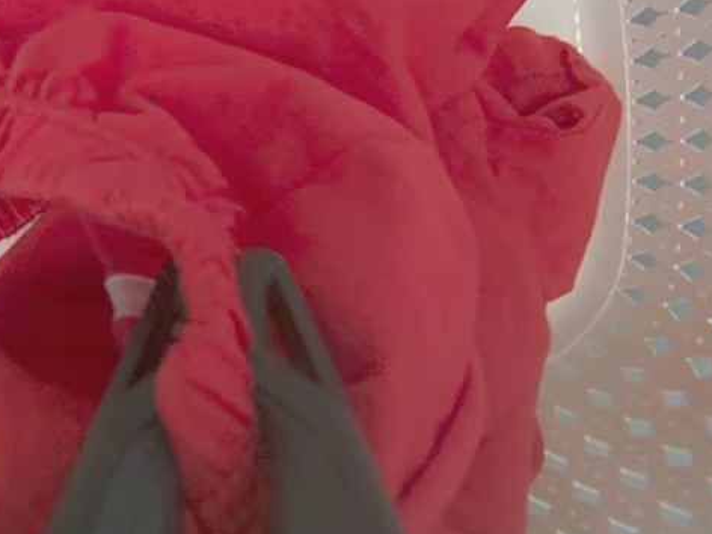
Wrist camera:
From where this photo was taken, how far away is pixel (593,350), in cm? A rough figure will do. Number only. 26
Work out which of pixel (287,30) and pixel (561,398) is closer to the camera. pixel (287,30)
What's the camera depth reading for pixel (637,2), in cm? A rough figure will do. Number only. 25
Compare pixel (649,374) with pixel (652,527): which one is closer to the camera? pixel (652,527)
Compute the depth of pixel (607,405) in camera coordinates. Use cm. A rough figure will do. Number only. 24
